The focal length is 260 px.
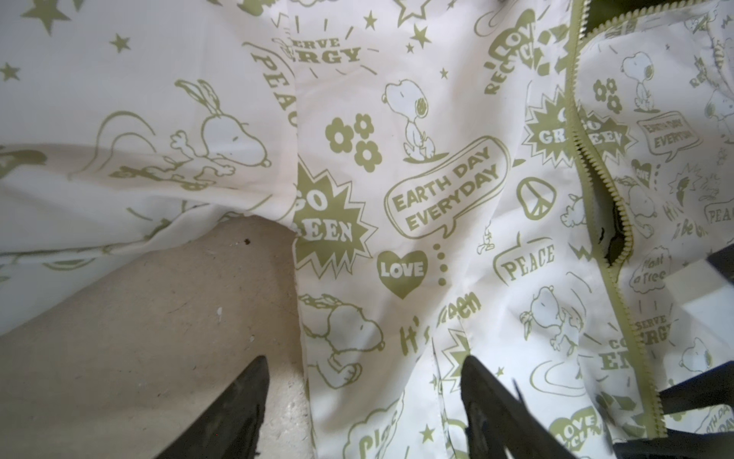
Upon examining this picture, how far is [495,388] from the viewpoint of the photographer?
0.077m

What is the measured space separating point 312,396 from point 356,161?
112mm

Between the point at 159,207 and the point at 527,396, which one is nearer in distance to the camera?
the point at 159,207

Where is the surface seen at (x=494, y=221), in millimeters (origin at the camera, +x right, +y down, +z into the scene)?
(85, -3, 169)

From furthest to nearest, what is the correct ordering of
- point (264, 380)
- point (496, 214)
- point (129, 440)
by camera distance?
point (496, 214) → point (129, 440) → point (264, 380)

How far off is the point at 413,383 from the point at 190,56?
19.0cm

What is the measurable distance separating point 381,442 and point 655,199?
27.1 cm

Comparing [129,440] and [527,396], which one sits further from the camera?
[527,396]

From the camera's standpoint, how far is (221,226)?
0.133m

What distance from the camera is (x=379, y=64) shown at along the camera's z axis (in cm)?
15.5

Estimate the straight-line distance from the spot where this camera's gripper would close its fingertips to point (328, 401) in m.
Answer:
0.043

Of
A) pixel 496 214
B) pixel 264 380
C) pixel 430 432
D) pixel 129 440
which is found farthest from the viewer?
pixel 496 214

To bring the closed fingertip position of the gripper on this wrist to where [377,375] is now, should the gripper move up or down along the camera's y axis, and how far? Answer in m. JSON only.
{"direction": "down", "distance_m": 0.019}

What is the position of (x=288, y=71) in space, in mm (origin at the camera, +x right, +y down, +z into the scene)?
(-40, -75, 133)

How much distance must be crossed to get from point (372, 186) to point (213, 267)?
0.297 feet

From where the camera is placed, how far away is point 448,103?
16.6cm

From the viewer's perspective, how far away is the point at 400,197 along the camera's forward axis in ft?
0.481

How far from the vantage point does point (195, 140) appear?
115mm

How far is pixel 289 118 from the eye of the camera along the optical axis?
0.130m

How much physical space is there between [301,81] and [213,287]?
0.111 m

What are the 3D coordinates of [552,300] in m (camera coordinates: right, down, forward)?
(0.131, 0.048, 0.179)

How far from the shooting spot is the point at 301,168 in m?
0.129

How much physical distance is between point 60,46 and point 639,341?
359 mm

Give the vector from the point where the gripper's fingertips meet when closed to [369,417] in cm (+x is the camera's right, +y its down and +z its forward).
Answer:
(0.2, 3.5, 2.8)

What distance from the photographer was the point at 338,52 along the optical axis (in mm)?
150

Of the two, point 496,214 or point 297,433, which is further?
point 496,214

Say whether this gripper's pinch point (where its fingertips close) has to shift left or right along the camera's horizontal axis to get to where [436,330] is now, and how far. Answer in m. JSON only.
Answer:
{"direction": "right", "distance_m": 0.041}
